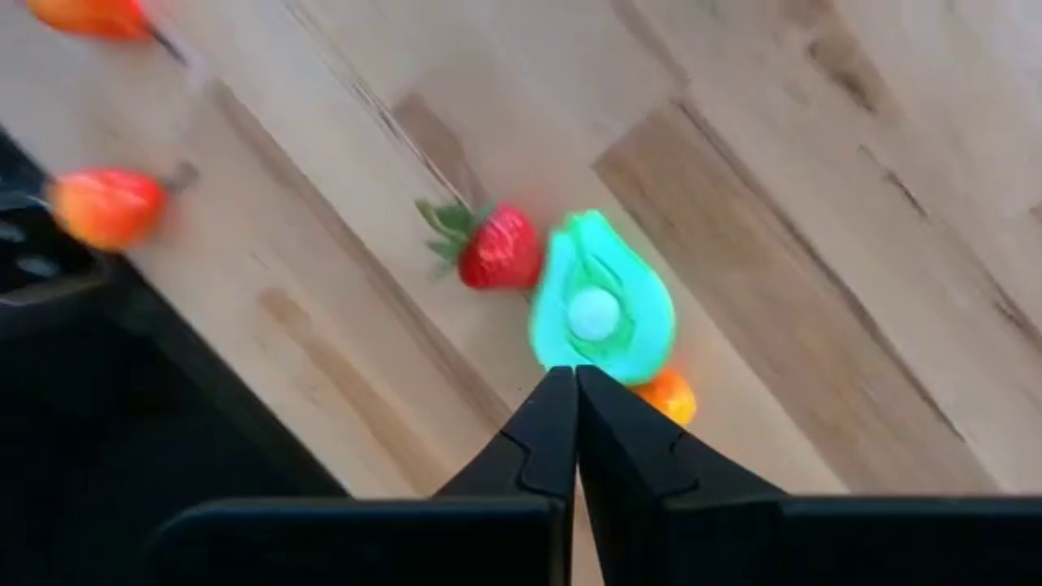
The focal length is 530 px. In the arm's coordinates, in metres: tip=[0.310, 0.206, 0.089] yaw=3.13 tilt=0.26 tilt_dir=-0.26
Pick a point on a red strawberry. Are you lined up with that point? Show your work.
Red strawberry: at (494, 253)
Spot straight below the gripper: (616, 289)
Offset right in the picture ≈ -0.039 m
Offset up in the picture ≈ 0.012 m
Picture right, in the arm's axes = (cos(yaw), sin(yaw)) = (cos(3.13), sin(3.13)) = (-1.000, 0.012)
Picture up, in the arm's axes = (-sin(yaw), cos(yaw)) = (-0.012, -1.000)
Move = offset right · picture right + offset up · picture up = -0.039 · (-1.000, 0.012) + 0.012 · (-0.012, -1.000) = (0.039, -0.012) m
Goal = tip + move = (0.310, 0.206) + (0.039, -0.012) = (0.349, 0.194) m
Length of the move = √(0.039² + (-0.012)²) = 0.041 m
Lined up (within 0.02 m)? 0.041 ≥ 0.02, so no
